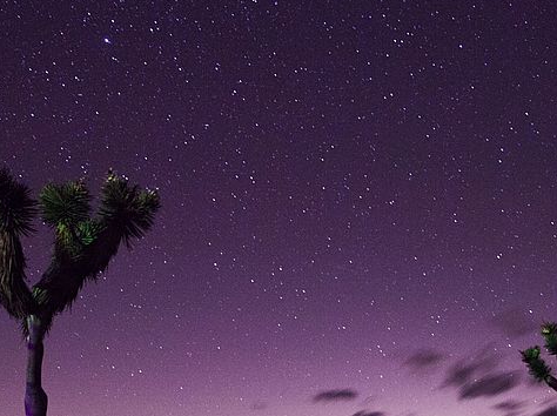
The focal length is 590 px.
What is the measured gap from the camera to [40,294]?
12.6 meters

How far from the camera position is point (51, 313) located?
12638mm

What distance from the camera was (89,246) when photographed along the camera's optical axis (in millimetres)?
13505

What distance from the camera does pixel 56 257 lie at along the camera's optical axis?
1324 centimetres

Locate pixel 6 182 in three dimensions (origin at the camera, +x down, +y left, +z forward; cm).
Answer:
(-51, 580, 1284)

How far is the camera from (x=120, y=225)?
45.8ft

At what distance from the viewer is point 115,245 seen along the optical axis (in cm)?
1384

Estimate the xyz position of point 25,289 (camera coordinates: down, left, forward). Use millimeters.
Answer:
(1736, 5275, 12451)

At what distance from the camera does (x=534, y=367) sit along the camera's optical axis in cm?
1945

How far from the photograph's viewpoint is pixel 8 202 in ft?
42.0

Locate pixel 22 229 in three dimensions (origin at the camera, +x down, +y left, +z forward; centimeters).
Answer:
(50, 554, 1300)

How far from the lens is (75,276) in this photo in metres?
13.0
